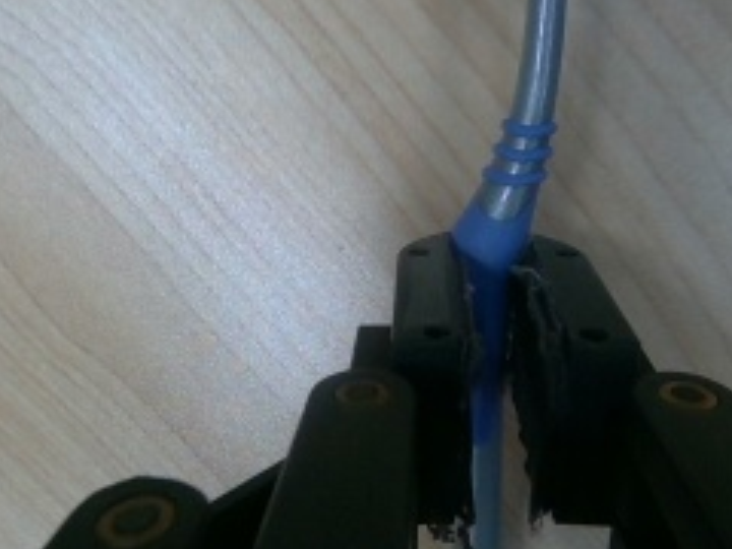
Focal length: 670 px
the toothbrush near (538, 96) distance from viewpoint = 3.2 inches
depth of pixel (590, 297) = 3.2 inches
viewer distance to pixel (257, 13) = 4.4 inches
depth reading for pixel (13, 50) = 4.6 inches
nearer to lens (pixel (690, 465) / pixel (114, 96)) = pixel (690, 465)
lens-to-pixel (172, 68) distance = 4.5 inches
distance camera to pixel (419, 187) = 4.5 inches
